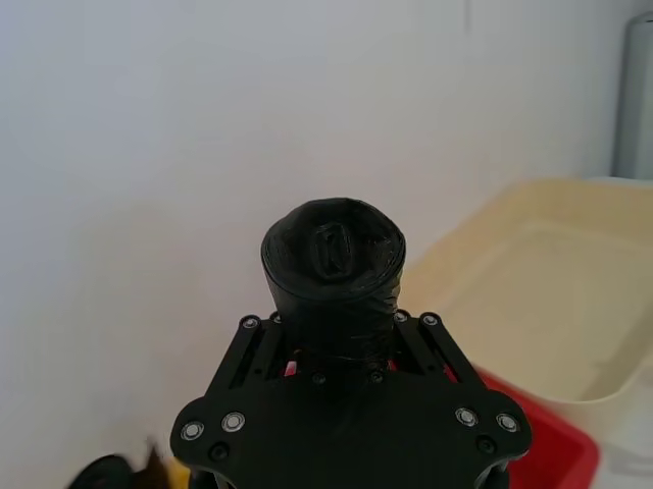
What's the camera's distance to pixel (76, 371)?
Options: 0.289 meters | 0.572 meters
0.289 meters

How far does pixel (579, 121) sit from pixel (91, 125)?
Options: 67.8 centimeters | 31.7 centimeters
67.8 centimeters

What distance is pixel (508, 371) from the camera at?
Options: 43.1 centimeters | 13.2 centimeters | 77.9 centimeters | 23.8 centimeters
43.1 centimeters

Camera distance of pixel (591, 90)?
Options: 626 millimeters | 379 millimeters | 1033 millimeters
626 millimeters

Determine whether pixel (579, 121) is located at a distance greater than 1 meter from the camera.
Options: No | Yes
No

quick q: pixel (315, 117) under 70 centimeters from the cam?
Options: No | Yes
Yes

